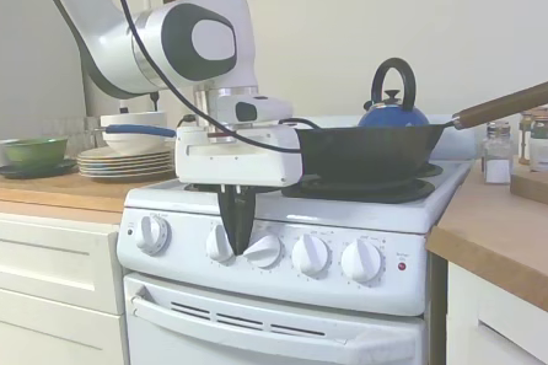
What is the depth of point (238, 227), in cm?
64.6
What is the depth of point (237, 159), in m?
0.622
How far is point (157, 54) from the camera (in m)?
0.517
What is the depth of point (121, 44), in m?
0.544
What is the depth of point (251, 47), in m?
0.618
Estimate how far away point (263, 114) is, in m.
0.571
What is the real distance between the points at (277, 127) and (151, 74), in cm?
15.7
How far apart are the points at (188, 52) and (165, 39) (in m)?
0.027
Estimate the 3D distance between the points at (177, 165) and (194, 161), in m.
0.036
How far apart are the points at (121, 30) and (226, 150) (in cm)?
19.4
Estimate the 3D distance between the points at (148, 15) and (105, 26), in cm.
7.0
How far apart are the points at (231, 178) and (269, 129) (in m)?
0.097
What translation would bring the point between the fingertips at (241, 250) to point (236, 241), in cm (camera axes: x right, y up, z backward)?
-0.6, 1.4, 1.2
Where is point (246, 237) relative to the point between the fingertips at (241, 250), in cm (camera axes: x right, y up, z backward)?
0.7, 1.8, 1.0
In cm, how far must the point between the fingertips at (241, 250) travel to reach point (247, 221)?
4.4
